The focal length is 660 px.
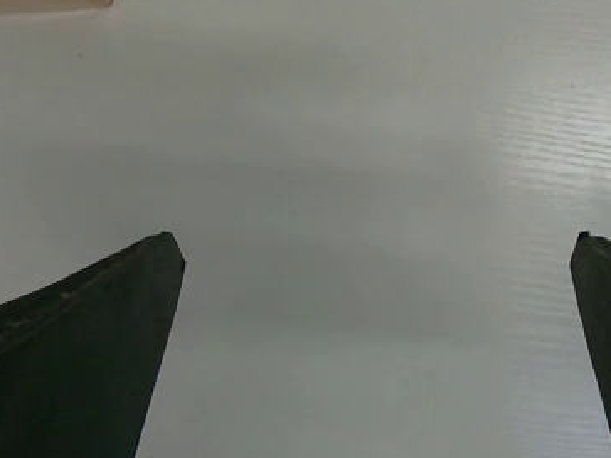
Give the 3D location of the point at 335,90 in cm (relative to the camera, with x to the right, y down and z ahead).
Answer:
(1.3, -5.9, 27.8)

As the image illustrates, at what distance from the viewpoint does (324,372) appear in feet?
0.97

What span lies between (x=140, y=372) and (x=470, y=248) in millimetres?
175

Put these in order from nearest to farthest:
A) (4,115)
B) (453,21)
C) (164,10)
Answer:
(453,21)
(164,10)
(4,115)

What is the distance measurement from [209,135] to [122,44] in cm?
5.5

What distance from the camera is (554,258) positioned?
0.27 m

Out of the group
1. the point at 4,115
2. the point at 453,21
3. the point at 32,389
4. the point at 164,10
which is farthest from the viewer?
the point at 4,115

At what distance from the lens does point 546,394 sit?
0.28m

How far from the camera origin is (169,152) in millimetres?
296

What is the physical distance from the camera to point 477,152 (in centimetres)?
27.0

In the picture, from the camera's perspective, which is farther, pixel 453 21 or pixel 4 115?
pixel 4 115

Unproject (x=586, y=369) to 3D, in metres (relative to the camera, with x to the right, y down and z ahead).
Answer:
(0.120, 0.061, 0.275)

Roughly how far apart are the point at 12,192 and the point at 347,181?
150 mm

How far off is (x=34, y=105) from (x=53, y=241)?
0.06m

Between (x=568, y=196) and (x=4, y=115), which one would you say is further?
(x=4, y=115)

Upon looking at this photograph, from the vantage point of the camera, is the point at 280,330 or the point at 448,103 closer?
the point at 448,103

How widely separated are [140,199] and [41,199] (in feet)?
0.15

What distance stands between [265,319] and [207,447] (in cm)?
6.4

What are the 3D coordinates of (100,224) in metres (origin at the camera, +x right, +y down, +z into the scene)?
(-0.089, -0.003, 0.307)

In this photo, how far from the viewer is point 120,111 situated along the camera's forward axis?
0.30 metres

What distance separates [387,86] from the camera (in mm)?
274

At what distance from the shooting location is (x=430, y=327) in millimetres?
285

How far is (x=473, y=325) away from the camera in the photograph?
11.08 inches
